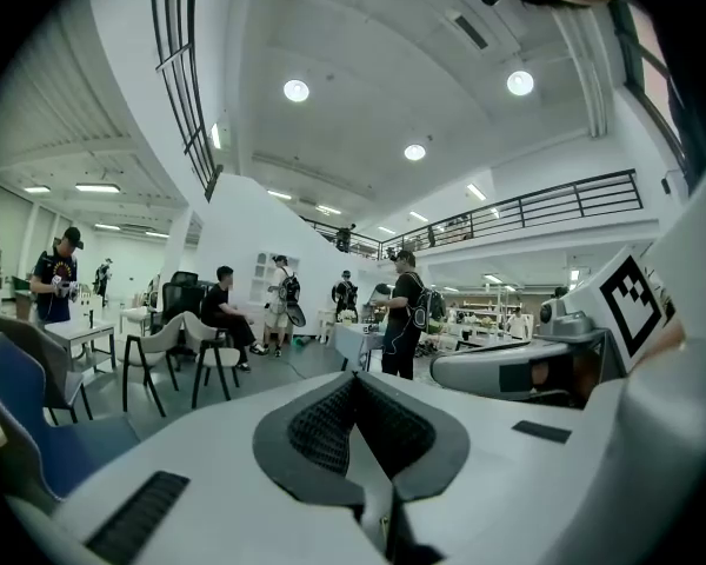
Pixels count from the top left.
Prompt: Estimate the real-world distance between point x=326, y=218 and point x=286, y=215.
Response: 6.02 meters.

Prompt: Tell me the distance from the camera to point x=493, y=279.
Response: 5.41 meters.

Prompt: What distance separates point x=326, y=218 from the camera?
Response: 9.94 meters.

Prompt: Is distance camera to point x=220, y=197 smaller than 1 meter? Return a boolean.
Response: False

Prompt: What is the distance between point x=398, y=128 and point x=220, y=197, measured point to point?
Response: 5.22 meters.

